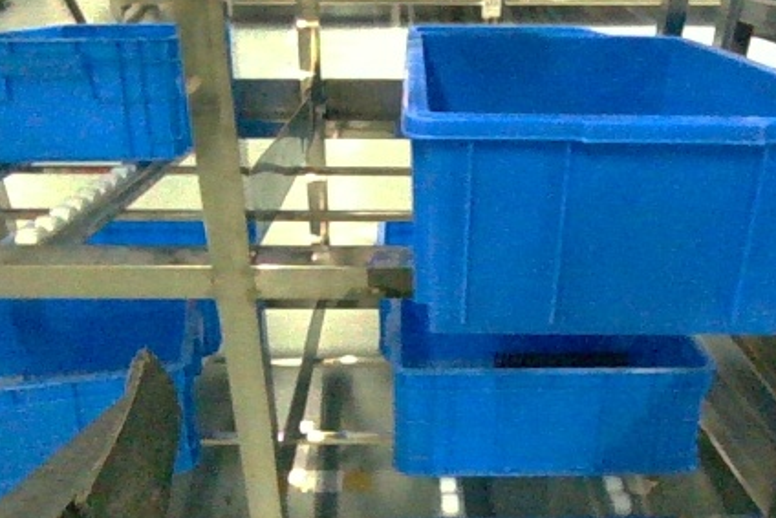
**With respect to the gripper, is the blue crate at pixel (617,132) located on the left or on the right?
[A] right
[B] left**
[A]

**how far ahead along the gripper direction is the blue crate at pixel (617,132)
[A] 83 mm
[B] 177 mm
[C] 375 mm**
[C]

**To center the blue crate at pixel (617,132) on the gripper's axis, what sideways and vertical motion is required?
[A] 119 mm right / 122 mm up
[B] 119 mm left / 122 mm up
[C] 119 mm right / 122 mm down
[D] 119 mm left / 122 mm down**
[C]

